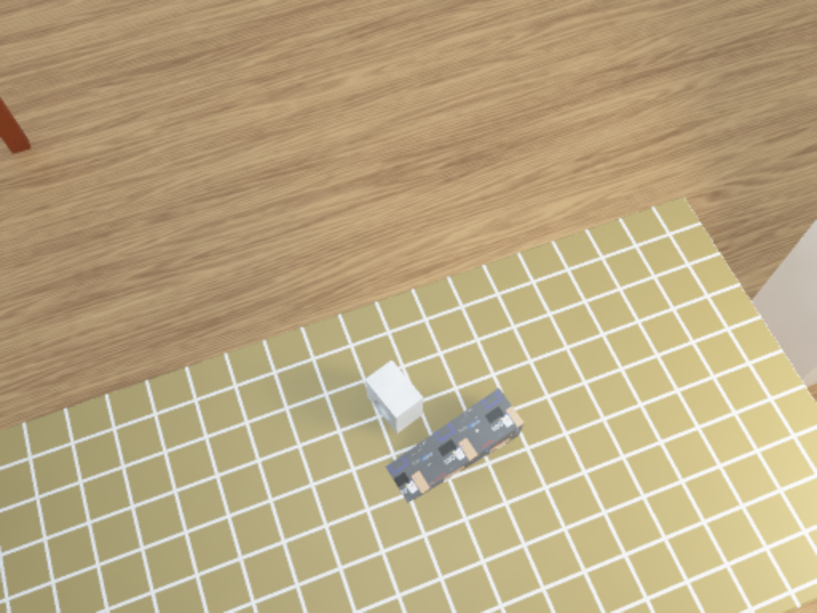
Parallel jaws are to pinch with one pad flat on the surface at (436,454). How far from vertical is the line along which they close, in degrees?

17

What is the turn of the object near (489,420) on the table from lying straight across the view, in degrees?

31

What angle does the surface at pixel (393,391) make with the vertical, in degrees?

90

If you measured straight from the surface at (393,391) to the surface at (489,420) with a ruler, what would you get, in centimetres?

12

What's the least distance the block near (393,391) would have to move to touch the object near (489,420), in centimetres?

3

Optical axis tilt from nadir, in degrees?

27

